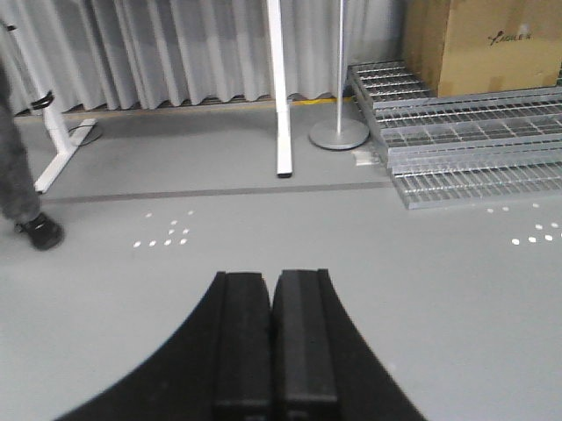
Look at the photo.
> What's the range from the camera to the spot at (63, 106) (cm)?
Looks like 242.4 centimetres.
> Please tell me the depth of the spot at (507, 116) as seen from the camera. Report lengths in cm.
Somewhere near 174.5 centimetres.
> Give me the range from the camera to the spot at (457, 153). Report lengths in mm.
Its depth is about 1646 millimetres.
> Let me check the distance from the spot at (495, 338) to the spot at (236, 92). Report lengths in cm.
approx 175.3 centimetres
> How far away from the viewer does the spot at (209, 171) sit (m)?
Approximately 1.859 metres.
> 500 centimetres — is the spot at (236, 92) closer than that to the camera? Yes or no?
yes
